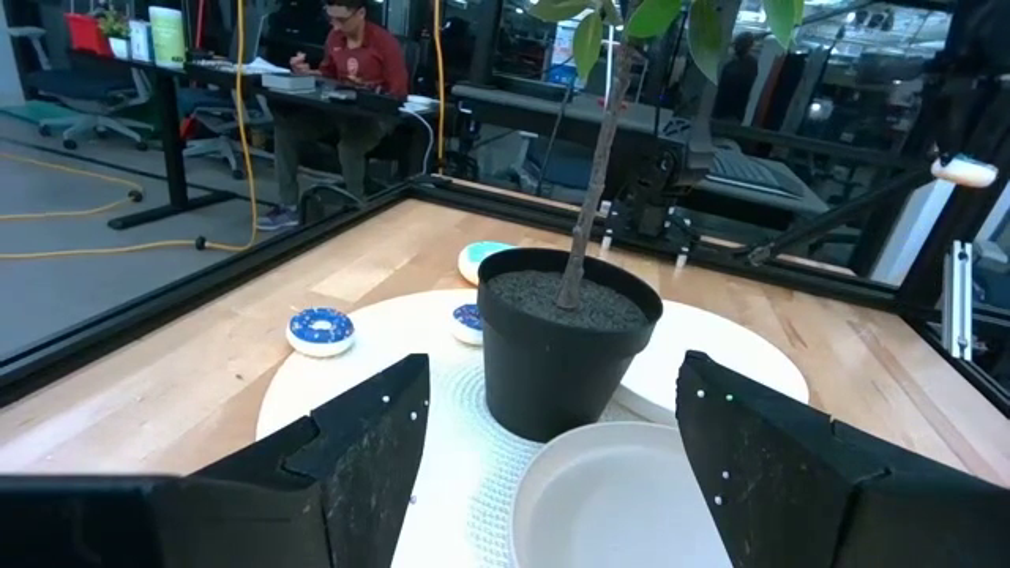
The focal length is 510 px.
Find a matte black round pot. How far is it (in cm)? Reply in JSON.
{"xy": [556, 365], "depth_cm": 30.1}
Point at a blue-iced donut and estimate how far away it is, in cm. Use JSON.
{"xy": [321, 328], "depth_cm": 38.8}
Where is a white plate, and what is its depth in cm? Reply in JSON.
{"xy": [608, 510], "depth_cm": 29.4}
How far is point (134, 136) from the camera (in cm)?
338.8
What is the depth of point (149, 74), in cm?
230.2
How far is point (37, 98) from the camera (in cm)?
337.2
